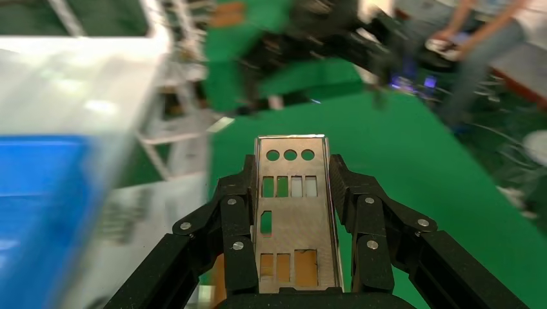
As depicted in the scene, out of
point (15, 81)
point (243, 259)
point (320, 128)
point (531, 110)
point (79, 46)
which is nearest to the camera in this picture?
point (243, 259)

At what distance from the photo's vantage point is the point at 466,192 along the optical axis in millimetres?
570

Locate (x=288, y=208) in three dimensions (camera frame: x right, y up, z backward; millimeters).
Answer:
(8, -29, -160)

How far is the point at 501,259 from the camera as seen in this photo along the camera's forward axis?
1.541ft

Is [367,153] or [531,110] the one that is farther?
[531,110]

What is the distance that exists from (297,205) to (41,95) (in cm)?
50.0

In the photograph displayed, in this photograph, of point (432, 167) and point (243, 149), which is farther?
point (243, 149)

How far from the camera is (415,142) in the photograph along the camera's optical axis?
0.69m

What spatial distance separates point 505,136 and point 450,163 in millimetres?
1618

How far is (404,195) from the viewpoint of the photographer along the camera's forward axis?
58.4cm

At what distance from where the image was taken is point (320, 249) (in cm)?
14.5

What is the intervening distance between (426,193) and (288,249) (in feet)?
1.75

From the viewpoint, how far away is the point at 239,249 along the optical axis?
0.317 feet

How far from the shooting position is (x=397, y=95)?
0.84 m

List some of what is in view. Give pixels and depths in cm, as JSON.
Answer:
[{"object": "silver punched plate", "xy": [293, 212], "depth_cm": 15.8}]

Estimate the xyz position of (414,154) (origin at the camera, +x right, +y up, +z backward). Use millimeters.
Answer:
(332, 9, -662)

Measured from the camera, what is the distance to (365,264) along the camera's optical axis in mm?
89

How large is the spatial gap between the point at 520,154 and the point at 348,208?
6.971ft
